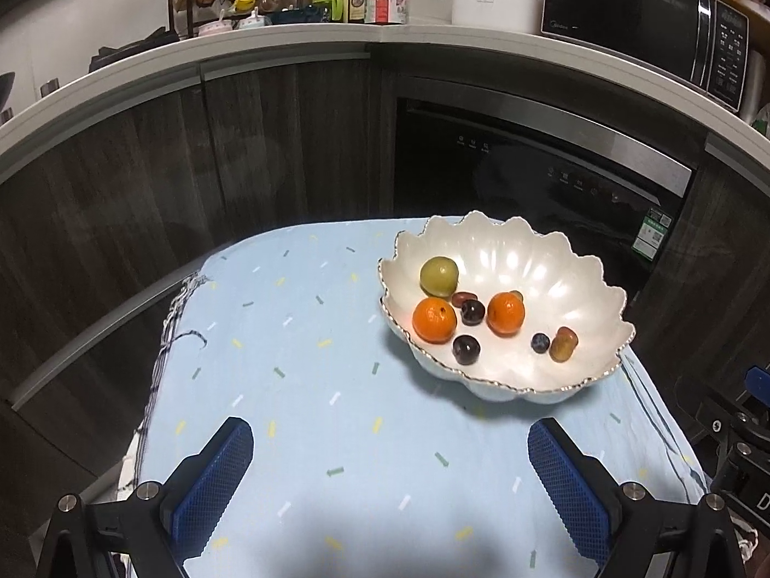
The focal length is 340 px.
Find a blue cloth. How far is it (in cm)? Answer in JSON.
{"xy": [307, 389], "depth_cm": 31.5}
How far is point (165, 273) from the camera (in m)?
0.503
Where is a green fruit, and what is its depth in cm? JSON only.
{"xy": [439, 276], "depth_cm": 37.4}
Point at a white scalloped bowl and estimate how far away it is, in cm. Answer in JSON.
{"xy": [570, 281], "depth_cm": 38.7}
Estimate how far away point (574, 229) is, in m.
0.510
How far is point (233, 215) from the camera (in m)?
0.552
